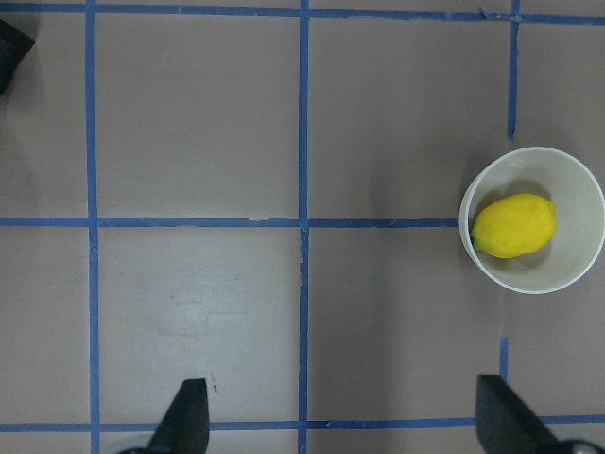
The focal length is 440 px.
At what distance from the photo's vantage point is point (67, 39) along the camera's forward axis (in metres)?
0.48

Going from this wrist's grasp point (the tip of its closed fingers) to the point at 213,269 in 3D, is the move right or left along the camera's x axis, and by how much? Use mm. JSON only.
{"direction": "left", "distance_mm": 118}

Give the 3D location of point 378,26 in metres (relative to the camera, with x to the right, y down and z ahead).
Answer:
(0.084, -0.231, 0.499)

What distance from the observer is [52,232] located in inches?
19.49

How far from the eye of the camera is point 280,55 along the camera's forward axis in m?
0.50

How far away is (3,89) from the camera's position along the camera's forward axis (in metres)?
0.48

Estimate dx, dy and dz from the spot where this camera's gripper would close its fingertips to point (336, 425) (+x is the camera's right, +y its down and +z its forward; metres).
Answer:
(0.024, 0.175, 0.359)

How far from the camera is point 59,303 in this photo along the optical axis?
499mm

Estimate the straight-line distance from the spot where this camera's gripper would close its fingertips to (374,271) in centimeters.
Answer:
35.9

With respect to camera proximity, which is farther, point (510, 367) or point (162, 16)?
point (510, 367)

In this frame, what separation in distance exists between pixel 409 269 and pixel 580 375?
249mm

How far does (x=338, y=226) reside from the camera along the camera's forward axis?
507 millimetres

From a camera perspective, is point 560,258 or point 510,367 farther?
point 510,367

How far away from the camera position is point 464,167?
0.51m

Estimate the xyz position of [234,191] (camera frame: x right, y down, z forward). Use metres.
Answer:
(-0.080, -0.043, 0.500)

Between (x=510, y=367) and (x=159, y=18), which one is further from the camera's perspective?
(x=510, y=367)

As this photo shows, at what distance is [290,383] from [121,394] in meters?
0.20

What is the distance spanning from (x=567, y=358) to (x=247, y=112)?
48.1 cm

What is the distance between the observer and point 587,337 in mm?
528

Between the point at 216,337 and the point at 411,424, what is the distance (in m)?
0.25

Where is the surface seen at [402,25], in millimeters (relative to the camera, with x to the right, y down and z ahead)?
(111, -232, 500)

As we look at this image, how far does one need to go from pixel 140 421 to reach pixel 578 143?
0.61 m

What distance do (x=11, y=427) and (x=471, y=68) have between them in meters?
0.67

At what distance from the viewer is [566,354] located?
52.8 centimetres

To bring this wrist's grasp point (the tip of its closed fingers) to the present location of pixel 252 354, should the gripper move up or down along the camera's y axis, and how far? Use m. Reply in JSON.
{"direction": "down", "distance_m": 0.089}
